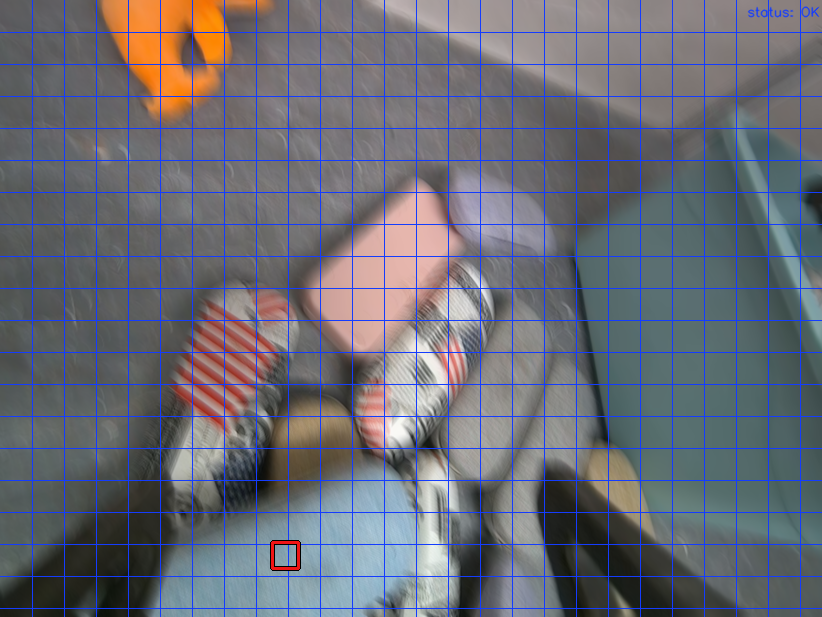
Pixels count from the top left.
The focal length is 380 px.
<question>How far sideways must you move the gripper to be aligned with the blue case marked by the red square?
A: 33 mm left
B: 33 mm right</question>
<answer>A</answer>
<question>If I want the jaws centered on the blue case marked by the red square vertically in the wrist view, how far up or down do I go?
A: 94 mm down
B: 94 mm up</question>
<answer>A</answer>
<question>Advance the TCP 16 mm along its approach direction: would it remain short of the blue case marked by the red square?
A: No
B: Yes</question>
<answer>B</answer>
